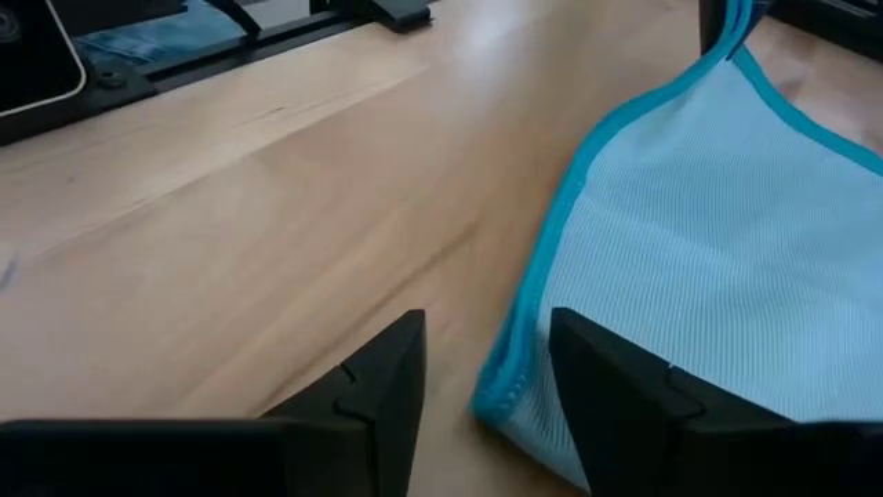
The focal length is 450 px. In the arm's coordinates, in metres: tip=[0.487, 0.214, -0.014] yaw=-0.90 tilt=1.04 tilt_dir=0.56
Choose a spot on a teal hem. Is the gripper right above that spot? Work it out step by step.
Teal hem: at (507, 370)
Going straight down, the gripper lands at: (467, 362)
Error right in the image: about 0.008 m
Error up in the image: about -0.006 m
Image right, in the arm's axes = (cos(yaw), sin(yaw)) = (cos(-0.90), sin(-0.90)) = (0.622, -0.783)
Image up, in the arm's axes = (-sin(yaw), cos(yaw)) = (0.783, 0.622)
Move = error right * image right + error up * image up = 0.008 * (0.622, -0.783) + (-0.006) * (0.783, 0.622) = (0.000, -0.010) m
Goal = tip + move = (0.487, 0.214) + (0.000, -0.010) = (0.487, 0.204) m
Length of the move = sqrt(0.000^2 + (-0.010)^2) = 0.010 m
Lined up (within 0.02 m)? 0.010 < 0.02, so yes
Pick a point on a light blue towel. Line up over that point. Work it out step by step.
Light blue towel: at (709, 246)
Going straight down, the gripper lands at: (467, 362)
Error right in the image: about 0.085 m
Error up in the image: about 0.045 m
Image right, in the arm's axes = (cos(yaw), sin(yaw)) = (cos(-0.90), sin(-0.90)) = (0.622, -0.783)
Image up, in the arm's axes = (-sin(yaw), cos(yaw)) = (0.783, 0.622)
Move = error right * image right + error up * image up = 0.085 * (0.622, -0.783) + 0.045 * (0.783, 0.622) = (0.088, -0.039) m
Goal = tip + move = (0.487, 0.214) + (0.088, -0.039) = (0.575, 0.175) m
Length of the move = sqrt(0.088^2 + (-0.039)^2) = 0.096 m
Lined up before the move (within 0.02 m)? 0.096 >= 0.02, so no
